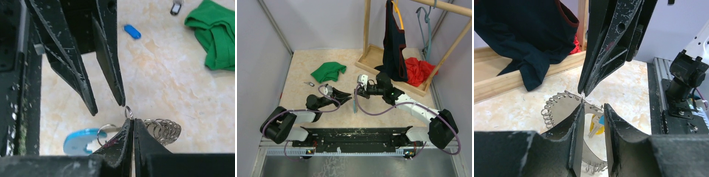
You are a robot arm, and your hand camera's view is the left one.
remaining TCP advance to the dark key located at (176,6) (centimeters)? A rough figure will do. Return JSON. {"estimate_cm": 41}
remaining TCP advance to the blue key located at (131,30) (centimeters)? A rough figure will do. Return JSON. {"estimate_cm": 31}
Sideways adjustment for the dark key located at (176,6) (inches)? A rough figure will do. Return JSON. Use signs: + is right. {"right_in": 4}
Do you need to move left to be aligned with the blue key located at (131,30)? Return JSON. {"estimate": true}
